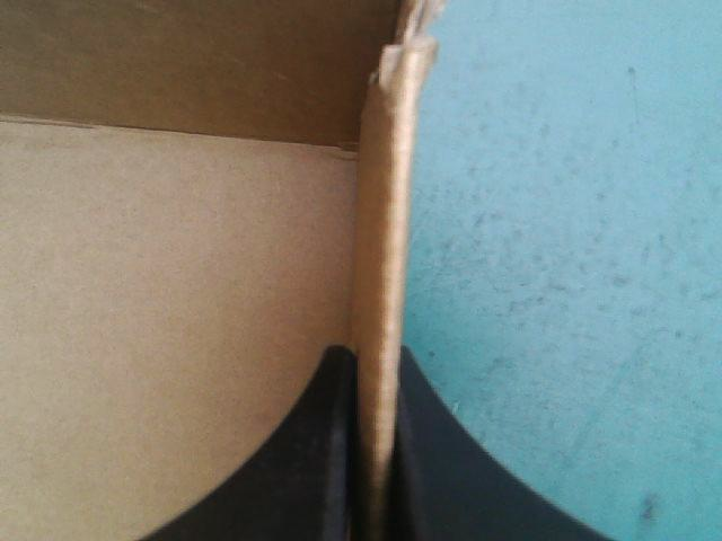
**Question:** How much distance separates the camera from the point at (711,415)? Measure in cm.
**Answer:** 18.0 cm

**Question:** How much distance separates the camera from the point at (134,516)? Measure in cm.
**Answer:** 16.7 cm

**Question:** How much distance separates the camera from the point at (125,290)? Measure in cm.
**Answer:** 16.1 cm

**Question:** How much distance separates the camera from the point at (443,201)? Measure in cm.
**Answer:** 17.6 cm

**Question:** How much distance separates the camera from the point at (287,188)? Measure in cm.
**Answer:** 16.0 cm

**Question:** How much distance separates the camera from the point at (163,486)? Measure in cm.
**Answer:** 16.6 cm

